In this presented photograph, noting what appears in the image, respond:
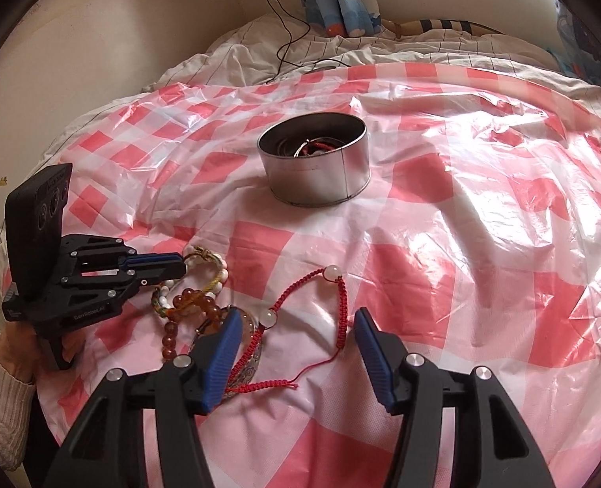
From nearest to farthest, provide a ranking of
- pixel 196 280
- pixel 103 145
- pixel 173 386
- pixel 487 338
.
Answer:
1. pixel 173 386
2. pixel 487 338
3. pixel 196 280
4. pixel 103 145

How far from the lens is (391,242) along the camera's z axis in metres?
0.146

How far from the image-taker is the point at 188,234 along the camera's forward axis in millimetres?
242

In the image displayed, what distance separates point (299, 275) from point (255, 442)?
0.339 ft

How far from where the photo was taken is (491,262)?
0.359 ft

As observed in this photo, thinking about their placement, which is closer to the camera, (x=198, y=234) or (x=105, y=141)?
(x=198, y=234)

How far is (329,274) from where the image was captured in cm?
14.3

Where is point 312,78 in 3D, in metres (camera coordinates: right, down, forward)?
(0.025, -0.350, 0.424)

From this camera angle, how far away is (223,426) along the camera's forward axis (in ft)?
0.345

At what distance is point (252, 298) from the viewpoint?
0.511 feet

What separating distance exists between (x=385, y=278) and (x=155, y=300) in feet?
0.612

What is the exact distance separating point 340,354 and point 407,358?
48mm

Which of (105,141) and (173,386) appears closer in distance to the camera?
(173,386)

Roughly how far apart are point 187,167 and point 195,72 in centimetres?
43.5

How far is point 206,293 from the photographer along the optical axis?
0.172 m

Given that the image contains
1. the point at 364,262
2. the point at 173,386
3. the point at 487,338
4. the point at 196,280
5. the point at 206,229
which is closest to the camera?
the point at 173,386

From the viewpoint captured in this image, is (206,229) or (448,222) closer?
(448,222)

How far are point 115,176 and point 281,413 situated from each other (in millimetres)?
390

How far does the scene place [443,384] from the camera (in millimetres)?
63

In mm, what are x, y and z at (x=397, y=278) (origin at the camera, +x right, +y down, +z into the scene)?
(55, 19, 128)

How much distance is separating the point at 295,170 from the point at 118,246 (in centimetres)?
17.2

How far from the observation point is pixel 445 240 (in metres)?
0.135

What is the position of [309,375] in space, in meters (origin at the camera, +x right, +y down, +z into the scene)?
(0.005, 0.068, 0.112)
